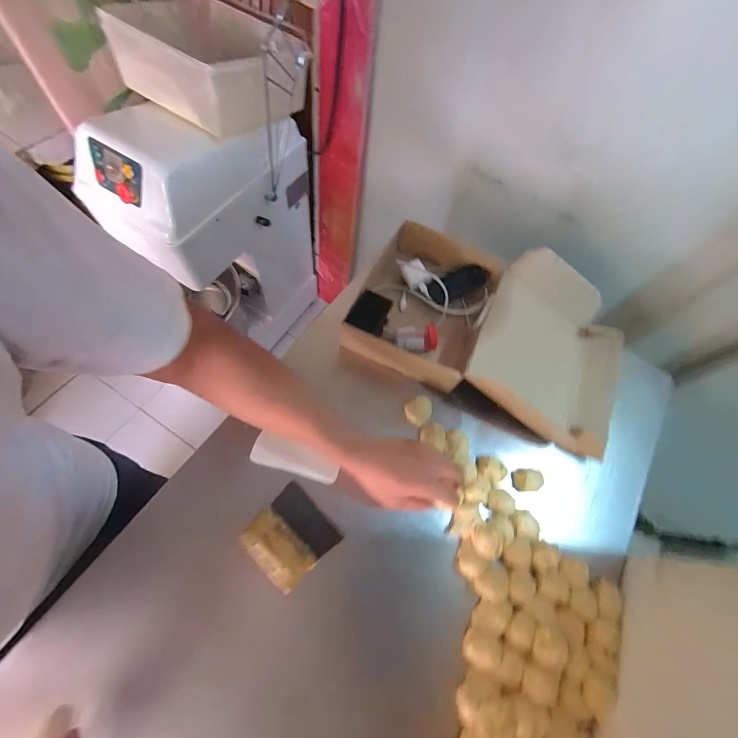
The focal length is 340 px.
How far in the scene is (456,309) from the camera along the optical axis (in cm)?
61.8

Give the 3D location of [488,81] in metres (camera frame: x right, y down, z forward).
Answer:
(0.276, -0.666, 0.786)

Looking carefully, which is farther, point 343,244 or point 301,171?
point 343,244

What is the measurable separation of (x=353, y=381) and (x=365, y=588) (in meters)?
0.315

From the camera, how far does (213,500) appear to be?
0.516m

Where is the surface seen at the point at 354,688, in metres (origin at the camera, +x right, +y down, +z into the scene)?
(-0.018, 0.389, 0.414)

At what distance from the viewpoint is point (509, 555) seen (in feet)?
1.562

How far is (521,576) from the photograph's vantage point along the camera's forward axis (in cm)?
46.3

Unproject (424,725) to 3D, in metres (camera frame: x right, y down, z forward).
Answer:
(0.064, 0.406, 0.387)

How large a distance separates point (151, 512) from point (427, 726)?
0.440m

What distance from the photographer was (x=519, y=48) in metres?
0.680

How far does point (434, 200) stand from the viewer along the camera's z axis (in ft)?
4.239

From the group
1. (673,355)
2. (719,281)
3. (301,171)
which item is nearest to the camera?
(719,281)

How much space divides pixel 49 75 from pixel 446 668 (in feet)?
4.267

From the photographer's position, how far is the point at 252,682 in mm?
410

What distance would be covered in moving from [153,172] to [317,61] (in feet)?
1.608

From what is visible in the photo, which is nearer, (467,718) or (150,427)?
(467,718)

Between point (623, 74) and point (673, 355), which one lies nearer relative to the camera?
point (623, 74)

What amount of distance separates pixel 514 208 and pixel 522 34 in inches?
15.51

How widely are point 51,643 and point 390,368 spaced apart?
0.547 metres

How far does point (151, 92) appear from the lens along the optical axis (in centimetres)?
76.1

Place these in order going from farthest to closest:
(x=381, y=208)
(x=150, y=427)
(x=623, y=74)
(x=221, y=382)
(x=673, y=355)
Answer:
1. (x=381, y=208)
2. (x=150, y=427)
3. (x=673, y=355)
4. (x=623, y=74)
5. (x=221, y=382)

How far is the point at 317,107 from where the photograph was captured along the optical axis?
976mm
